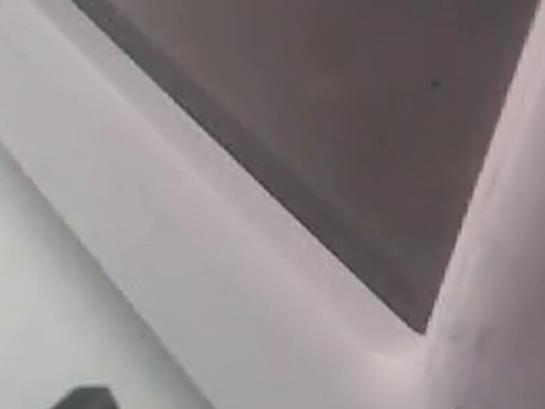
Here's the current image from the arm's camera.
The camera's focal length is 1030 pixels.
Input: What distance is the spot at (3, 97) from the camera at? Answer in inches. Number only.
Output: 12.5
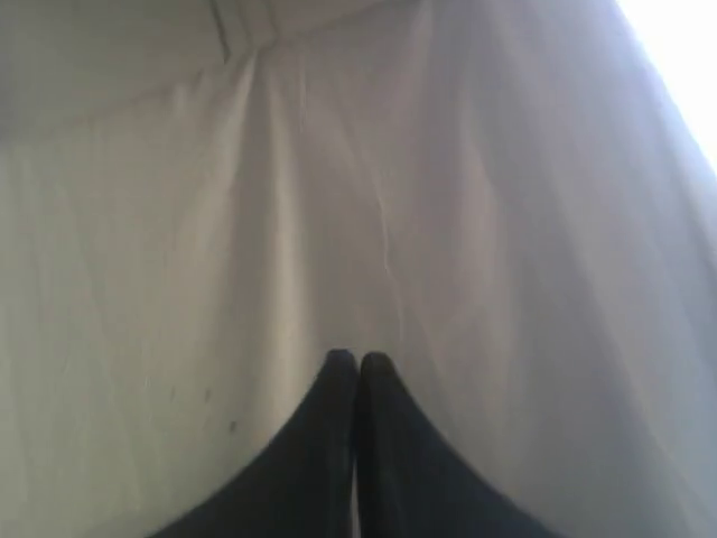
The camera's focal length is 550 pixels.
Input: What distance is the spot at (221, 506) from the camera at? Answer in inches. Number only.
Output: 2.5
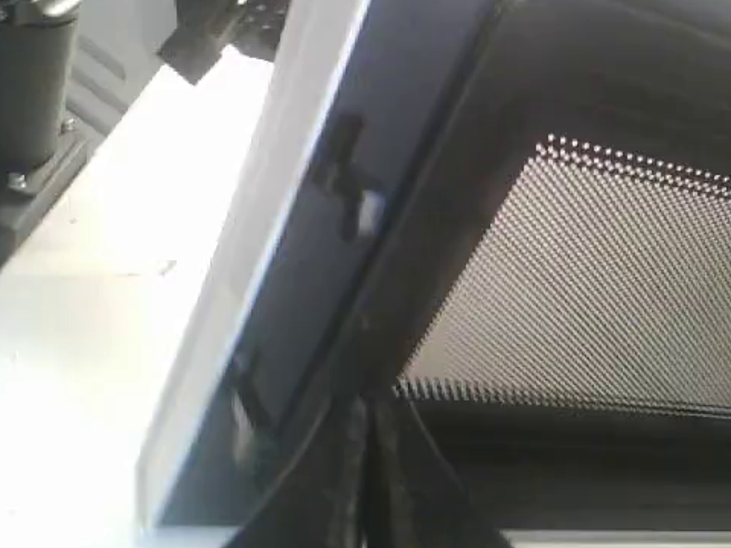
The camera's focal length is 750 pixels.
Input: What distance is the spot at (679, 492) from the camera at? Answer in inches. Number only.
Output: 14.6
